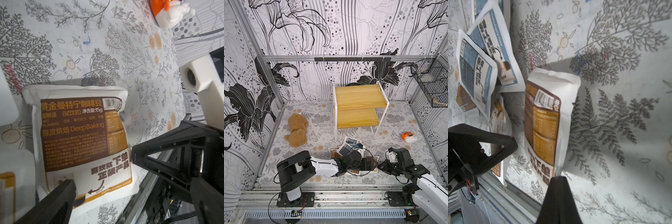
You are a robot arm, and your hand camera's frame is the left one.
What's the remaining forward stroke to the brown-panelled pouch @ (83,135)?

I'd say 0.028 m.

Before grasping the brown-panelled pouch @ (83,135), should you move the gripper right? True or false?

False

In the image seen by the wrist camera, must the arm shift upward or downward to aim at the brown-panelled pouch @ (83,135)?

That's a move up.

